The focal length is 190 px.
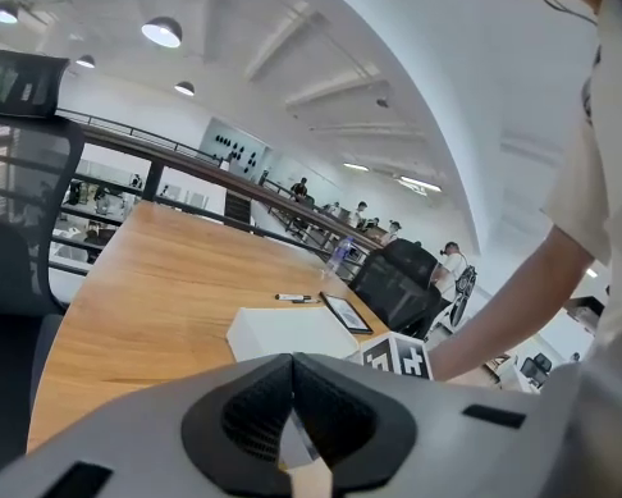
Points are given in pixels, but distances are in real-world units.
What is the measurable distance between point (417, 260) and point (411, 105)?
1.299m

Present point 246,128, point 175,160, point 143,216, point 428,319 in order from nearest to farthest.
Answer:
point 143,216
point 175,160
point 428,319
point 246,128

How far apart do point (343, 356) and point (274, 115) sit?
263.07 inches

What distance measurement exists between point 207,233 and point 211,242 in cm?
7.4

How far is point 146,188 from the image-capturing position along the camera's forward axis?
703 millimetres

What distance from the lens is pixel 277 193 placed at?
1.092 meters

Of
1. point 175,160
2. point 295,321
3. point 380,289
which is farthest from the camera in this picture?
point 380,289

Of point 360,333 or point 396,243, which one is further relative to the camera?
point 396,243

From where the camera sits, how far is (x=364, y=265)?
126.3 cm

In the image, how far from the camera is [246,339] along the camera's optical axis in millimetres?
291

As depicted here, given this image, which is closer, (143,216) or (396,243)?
(143,216)

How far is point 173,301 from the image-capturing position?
0.329 metres

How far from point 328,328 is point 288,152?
6.720 m

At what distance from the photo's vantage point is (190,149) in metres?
4.551

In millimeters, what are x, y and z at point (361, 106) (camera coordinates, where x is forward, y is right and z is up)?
(3789, 1172, 3176)

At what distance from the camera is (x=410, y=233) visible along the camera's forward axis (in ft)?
17.092

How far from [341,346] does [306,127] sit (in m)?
7.062

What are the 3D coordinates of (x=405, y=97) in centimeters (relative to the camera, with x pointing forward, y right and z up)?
(127.7, 77.1, 121.4)

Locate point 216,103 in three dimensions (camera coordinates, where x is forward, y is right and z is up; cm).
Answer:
(430.7, -249.4, 411.8)

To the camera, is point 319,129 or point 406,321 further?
point 319,129

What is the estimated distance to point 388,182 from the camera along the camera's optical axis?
18.791 ft

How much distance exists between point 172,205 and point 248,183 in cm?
41.0

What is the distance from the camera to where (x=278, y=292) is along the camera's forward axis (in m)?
0.595
